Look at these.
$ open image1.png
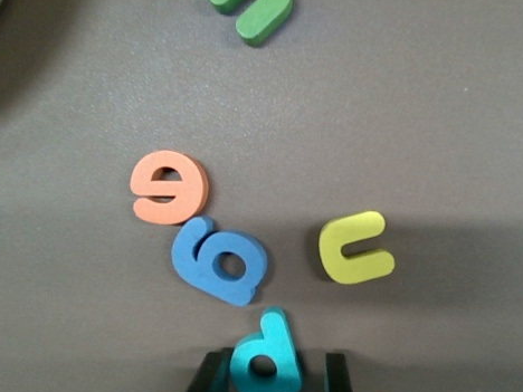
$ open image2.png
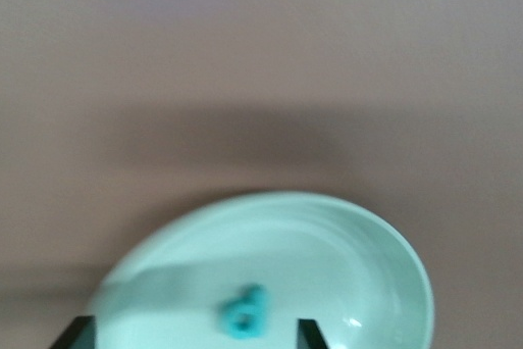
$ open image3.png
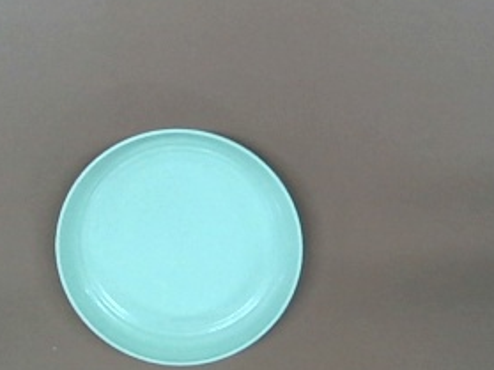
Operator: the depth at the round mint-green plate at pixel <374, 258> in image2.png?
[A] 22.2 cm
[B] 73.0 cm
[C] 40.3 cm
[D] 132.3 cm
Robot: A
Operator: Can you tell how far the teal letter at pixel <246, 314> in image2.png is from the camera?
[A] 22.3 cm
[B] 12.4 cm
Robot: A
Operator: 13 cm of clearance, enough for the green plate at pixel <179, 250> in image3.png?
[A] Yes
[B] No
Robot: B
